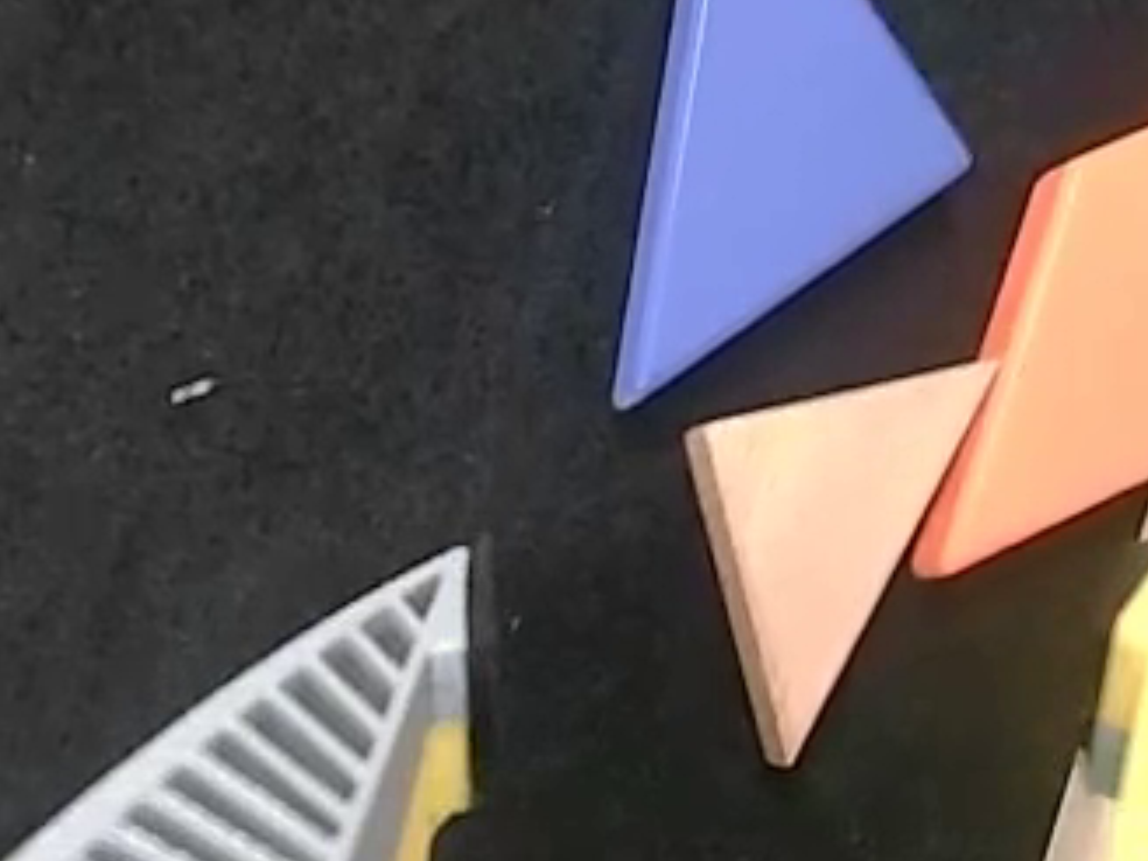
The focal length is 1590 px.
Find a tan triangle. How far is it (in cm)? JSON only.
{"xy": [834, 519], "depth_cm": 16.5}
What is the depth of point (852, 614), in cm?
16.4
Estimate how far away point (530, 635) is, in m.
0.160
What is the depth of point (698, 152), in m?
0.163
